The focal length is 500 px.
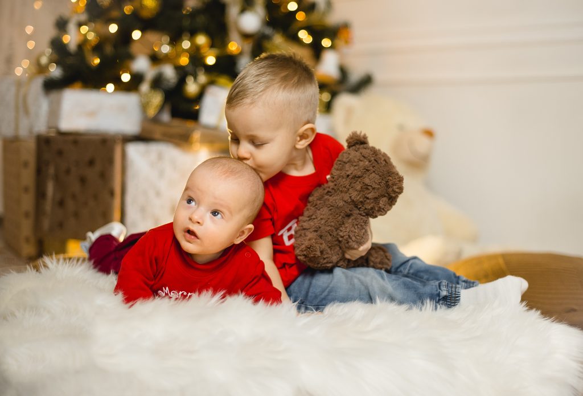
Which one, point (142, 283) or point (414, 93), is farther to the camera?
point (414, 93)

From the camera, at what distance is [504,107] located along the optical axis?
2.33 m

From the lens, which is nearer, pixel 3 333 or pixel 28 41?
pixel 3 333

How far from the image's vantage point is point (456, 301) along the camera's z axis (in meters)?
1.12

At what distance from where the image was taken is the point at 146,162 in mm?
2201

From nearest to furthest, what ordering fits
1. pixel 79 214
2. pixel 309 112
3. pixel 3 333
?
pixel 3 333, pixel 309 112, pixel 79 214

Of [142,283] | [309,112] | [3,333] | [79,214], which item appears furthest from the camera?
[79,214]

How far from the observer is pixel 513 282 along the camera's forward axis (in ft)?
3.59

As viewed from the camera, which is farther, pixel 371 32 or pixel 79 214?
pixel 371 32

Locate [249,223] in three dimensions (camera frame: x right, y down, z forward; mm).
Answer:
(-84, 52, 1010)

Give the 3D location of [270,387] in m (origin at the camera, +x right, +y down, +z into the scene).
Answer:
(-0.03, 0.26, 0.69)

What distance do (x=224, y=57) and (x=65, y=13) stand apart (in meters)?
0.98

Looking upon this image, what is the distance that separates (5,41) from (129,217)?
1163mm

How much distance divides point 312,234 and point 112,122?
155 centimetres

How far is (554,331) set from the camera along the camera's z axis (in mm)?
935

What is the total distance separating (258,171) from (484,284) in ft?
1.83

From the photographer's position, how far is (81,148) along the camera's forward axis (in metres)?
2.19

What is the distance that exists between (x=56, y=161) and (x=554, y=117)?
222cm

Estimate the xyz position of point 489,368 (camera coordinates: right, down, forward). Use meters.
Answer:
(0.33, 0.28, 0.83)

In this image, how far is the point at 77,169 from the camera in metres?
2.21

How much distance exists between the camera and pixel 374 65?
2.71 m

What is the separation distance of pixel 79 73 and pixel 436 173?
1773 mm

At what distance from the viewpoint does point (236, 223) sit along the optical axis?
3.14 feet
